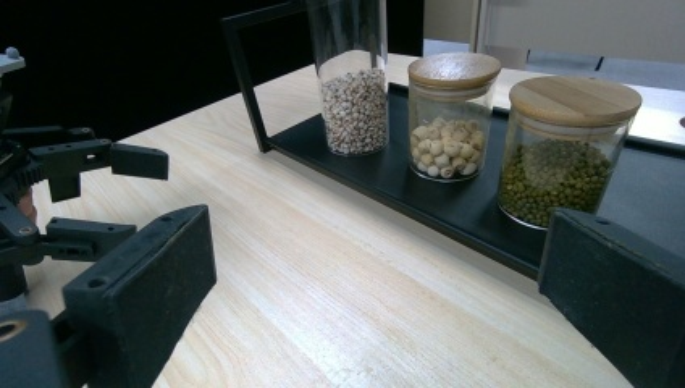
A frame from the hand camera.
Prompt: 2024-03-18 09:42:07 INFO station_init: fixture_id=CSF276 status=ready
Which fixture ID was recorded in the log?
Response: The recorded fixture ID is CSF276.

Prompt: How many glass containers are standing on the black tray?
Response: There are three glass containers on the tray.

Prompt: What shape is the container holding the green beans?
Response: It is a cylinder.

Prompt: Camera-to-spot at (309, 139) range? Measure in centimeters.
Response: Depth: 40.5 cm.

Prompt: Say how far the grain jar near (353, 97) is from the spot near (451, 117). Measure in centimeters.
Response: I get 9.9 cm.

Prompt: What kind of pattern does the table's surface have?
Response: Light wood grain

